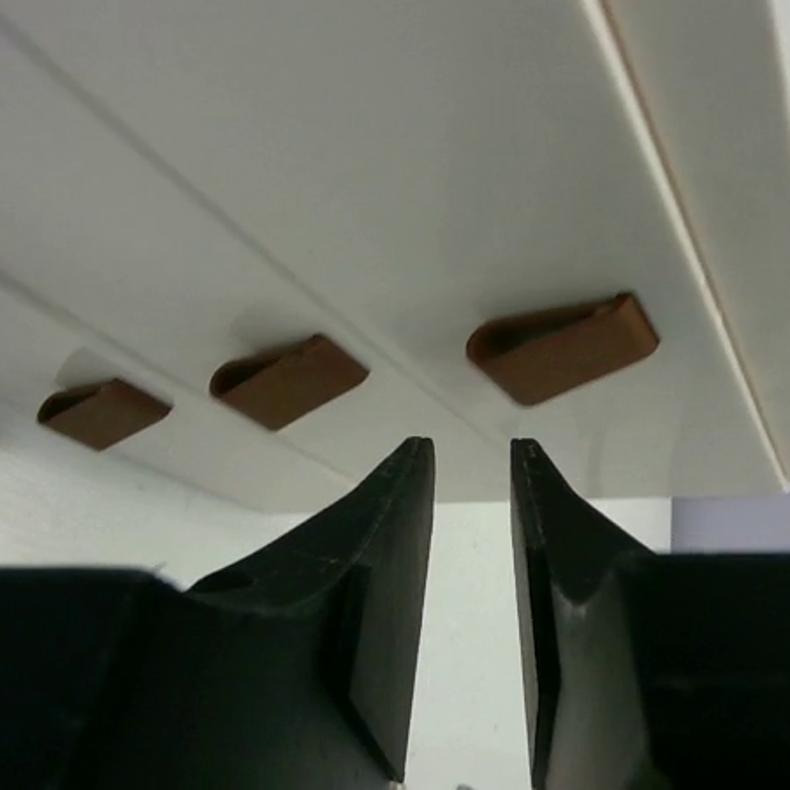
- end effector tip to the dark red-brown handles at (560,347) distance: 0.031 metres
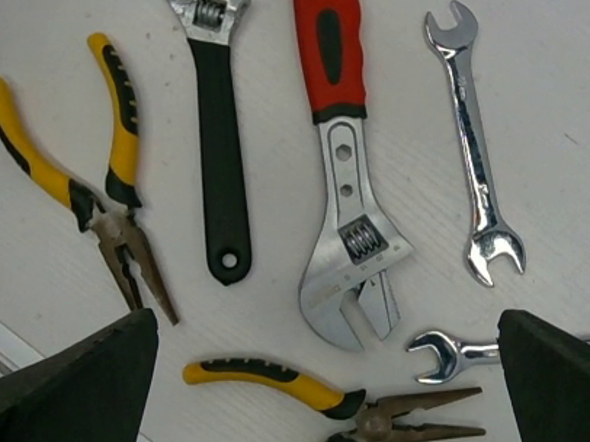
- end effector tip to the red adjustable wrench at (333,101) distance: 0.178 metres
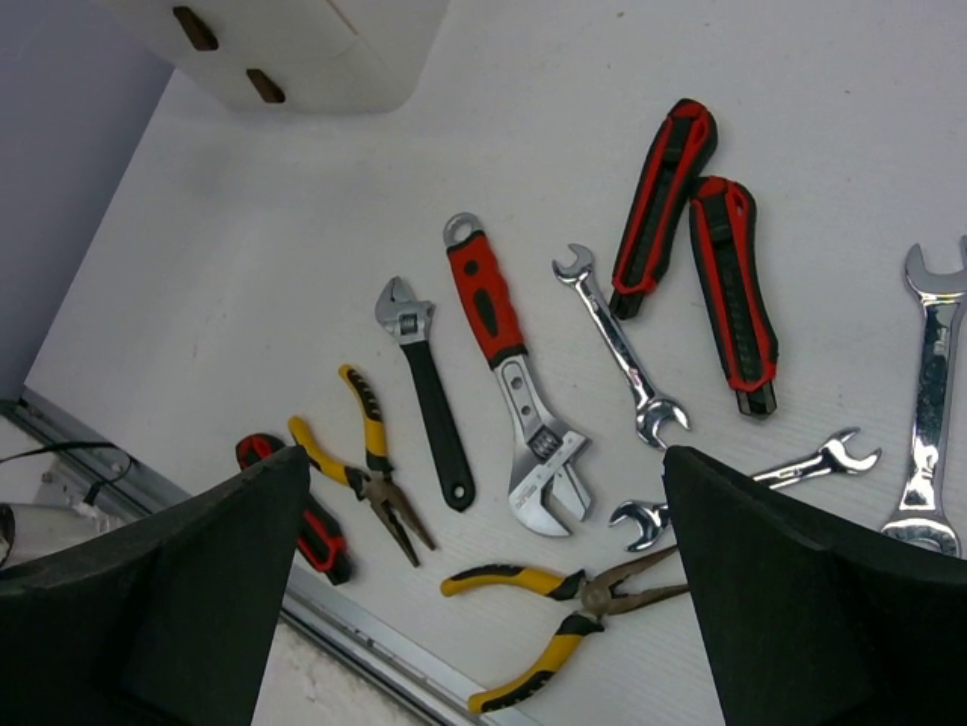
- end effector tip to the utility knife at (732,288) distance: 0.258 metres
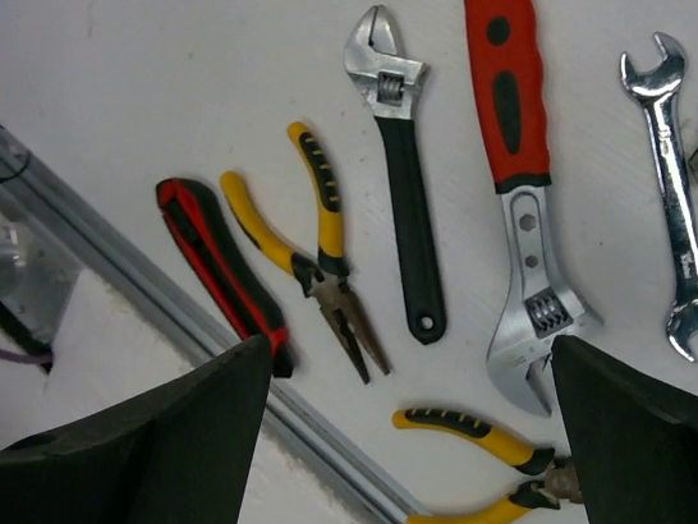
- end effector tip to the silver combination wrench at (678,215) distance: 0.165 metres
